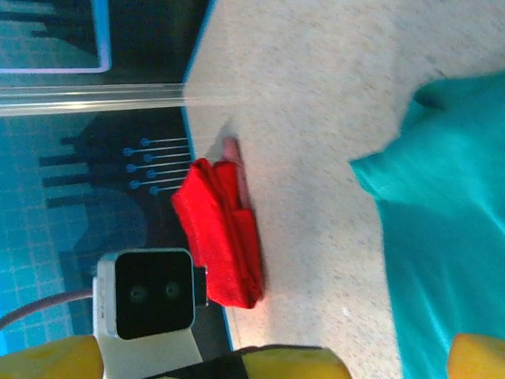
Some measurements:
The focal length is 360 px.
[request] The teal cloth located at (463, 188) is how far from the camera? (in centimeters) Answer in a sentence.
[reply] The picture puts the teal cloth at a depth of 17.1 cm.
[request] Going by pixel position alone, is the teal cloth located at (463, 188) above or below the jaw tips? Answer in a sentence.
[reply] The teal cloth located at (463, 188) appears above the jaw tips in the image.
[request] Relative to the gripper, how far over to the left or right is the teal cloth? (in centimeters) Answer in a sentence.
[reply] The lateral shift required before the jaws line up with the teal cloth is 9.3 cm to the right.
